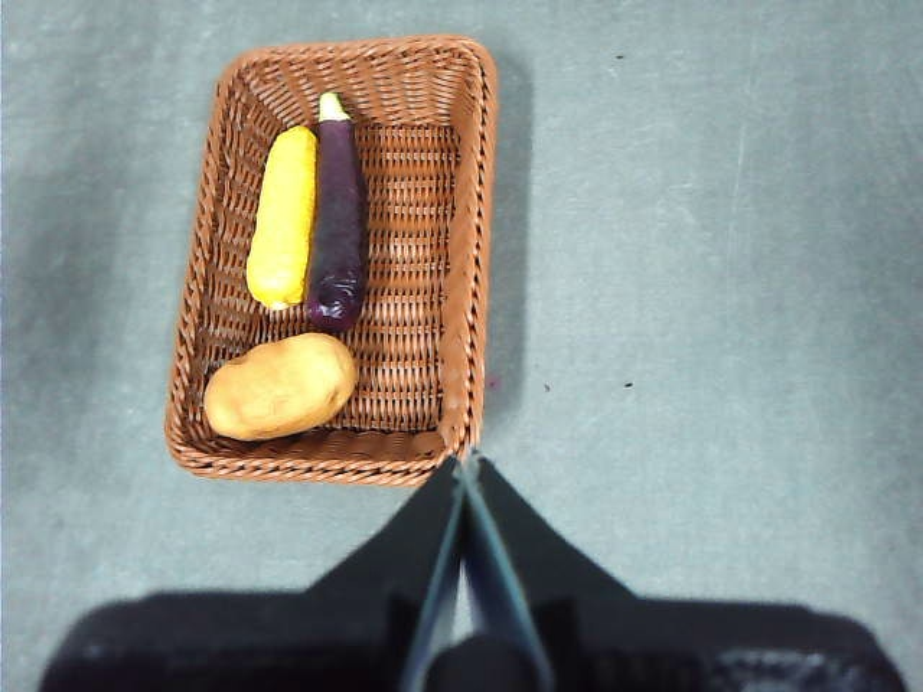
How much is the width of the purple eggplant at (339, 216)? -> 1.3 inches.
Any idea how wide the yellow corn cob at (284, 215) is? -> 1.5 inches.
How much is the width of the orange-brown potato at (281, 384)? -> 2.2 inches.
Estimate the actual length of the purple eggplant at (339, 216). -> 5.9 inches.
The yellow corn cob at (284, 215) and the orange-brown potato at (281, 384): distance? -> 4.6 inches.
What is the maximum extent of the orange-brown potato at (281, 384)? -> 3.6 inches.
